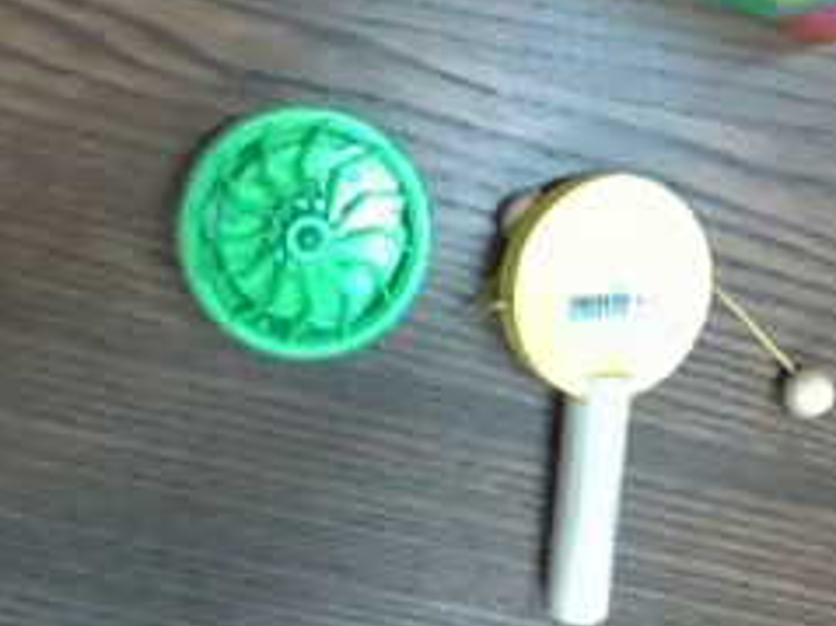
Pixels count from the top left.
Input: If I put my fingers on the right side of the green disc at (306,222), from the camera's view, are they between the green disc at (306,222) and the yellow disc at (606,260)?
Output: Yes
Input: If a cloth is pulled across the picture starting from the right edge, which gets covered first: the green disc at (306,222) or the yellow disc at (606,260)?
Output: The yellow disc
